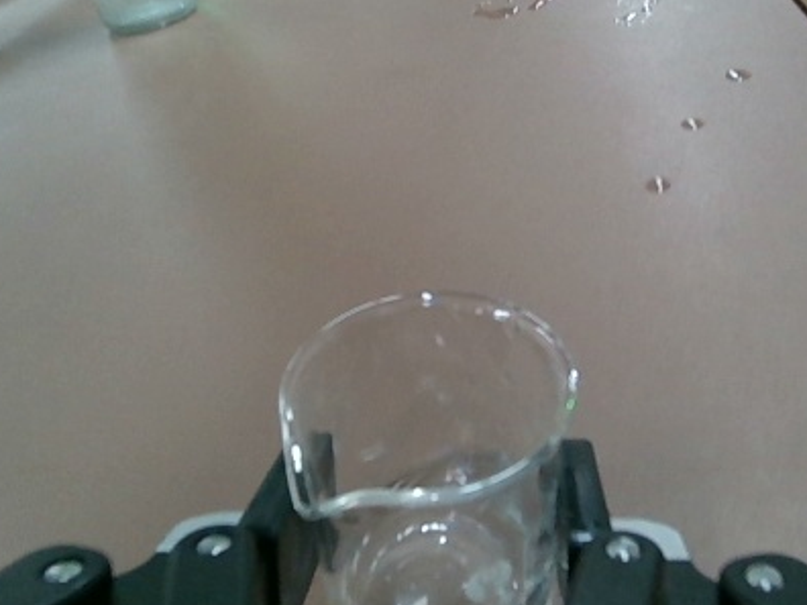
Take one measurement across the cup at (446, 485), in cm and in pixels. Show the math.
Physical size ≈ 4.6 cm
Opposite edges: (290, 485), (557, 485)
Apparent size = 557 - 290 = 267 px
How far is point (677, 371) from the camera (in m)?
0.224
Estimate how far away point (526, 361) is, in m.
0.181
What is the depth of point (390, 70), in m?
0.444
